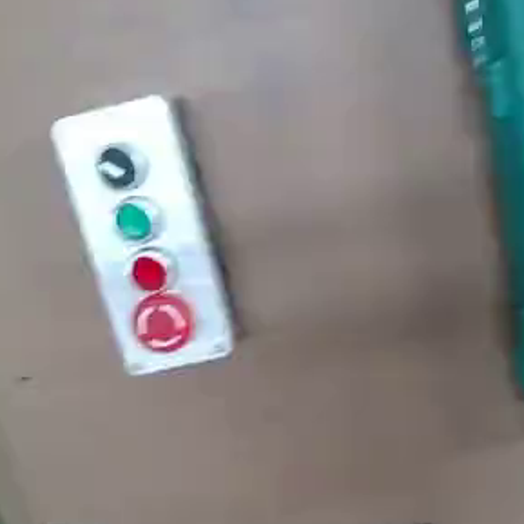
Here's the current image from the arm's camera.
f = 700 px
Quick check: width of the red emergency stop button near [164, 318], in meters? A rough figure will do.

The physical width of the red emergency stop button near [164, 318] comes out to 0.04 m.

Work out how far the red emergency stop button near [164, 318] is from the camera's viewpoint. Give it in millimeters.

Measured from the camera, the red emergency stop button near [164, 318] is 442 mm away.

